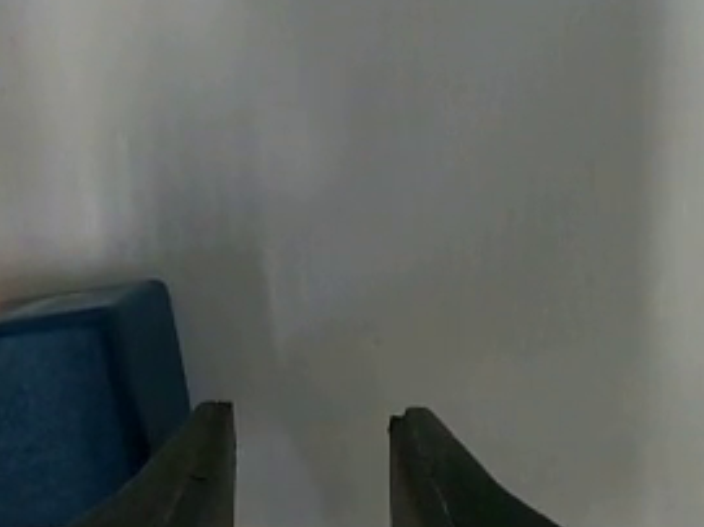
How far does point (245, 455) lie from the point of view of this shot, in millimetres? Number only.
166

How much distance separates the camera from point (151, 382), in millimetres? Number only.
146

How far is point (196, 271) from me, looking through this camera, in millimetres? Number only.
163

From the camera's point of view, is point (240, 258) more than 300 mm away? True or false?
false

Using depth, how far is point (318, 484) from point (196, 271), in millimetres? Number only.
40

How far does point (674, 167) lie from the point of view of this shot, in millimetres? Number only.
155

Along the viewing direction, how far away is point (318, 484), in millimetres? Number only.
166

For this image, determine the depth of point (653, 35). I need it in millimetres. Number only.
153

